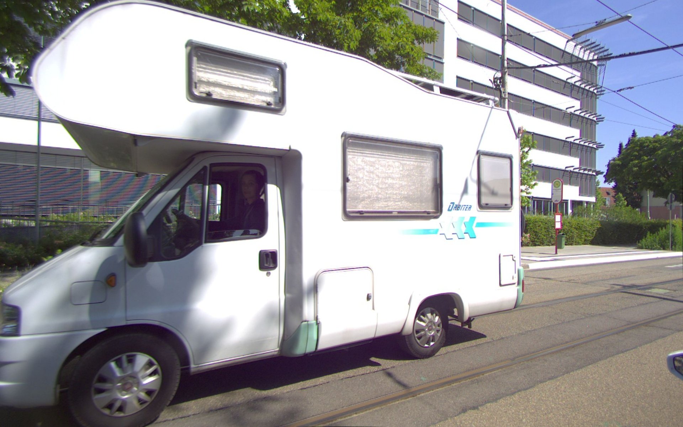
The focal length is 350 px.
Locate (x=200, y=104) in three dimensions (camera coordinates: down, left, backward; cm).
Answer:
(-78, 105, -256)

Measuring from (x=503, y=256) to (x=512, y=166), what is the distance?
1.11 m

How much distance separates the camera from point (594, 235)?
25838 millimetres

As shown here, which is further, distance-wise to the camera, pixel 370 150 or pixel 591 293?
pixel 591 293

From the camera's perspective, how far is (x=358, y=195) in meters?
3.27

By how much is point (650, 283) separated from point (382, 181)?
9.95m

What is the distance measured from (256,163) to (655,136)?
3764 centimetres

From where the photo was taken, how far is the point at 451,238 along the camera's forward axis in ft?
12.8

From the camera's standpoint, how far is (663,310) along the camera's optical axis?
634 cm

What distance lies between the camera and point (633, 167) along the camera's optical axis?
2700 centimetres

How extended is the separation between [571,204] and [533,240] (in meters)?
43.4

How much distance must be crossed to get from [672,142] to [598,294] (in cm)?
2505

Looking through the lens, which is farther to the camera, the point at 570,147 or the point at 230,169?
the point at 570,147

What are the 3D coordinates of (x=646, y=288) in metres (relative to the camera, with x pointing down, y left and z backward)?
(1.69, -7.35, -8.53)

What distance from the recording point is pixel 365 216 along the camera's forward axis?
3312mm

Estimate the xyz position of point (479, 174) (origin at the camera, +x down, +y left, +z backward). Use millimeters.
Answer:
(-466, -1603, -4137)

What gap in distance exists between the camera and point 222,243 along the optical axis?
2.61m

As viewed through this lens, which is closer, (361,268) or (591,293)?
(361,268)

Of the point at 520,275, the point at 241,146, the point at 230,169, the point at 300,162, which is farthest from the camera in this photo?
the point at 520,275

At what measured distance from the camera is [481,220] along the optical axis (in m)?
4.16

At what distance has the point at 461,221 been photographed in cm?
397

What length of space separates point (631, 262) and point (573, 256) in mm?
2125

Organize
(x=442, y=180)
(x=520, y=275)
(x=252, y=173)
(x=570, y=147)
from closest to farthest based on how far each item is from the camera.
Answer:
(x=252, y=173)
(x=442, y=180)
(x=520, y=275)
(x=570, y=147)
